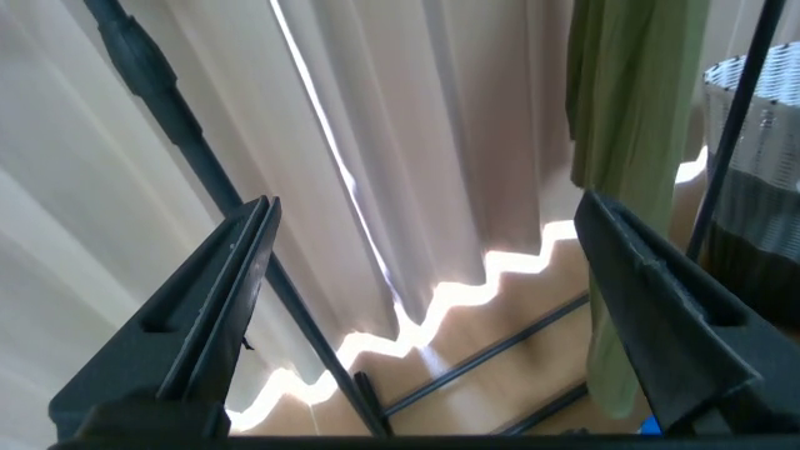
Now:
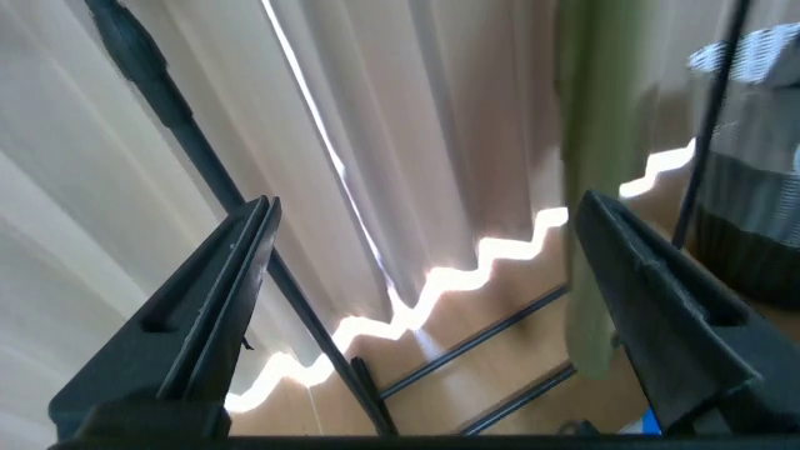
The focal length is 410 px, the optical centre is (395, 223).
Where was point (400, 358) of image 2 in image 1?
[405, 375]
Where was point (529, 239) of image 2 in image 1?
[537, 252]
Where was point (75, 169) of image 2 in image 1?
[72, 177]
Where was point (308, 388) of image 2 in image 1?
[310, 406]
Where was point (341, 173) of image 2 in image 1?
[351, 188]
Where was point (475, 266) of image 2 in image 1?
[483, 281]
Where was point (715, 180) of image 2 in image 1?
[731, 197]
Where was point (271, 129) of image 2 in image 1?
[278, 138]
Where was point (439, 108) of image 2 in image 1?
[451, 119]
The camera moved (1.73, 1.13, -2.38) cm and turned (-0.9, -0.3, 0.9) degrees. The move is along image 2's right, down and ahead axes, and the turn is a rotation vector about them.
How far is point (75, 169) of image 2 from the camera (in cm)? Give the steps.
Same point in image 1: (72, 177)
Lens distortion: small
Without the rotation = (72, 177) rotated by (0.9, 0.3, -0.9) degrees = (74, 176)
Disparity in y = 176 − 169 = 7 px, too small to triangulate
Depth by eye ≈ 50.0 cm
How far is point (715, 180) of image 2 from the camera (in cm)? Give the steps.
Same point in image 1: (731, 197)
Lens distortion: small
Without the rotation = (731, 197) rotated by (0.9, 0.3, -0.9) degrees = (735, 185)
Disparity in x = 735 − 715 = 20 px
Pixels from centre = 735 − 395 = 340 px
Depth = (focal length × move right − pixels from centre × move ahead) / disparity = (410 × 1.73 − 340 × (-2.38)) / 20 = (709.3 − (-809.2)) / 20 = 1518.5 / 20 = 75.9 cm
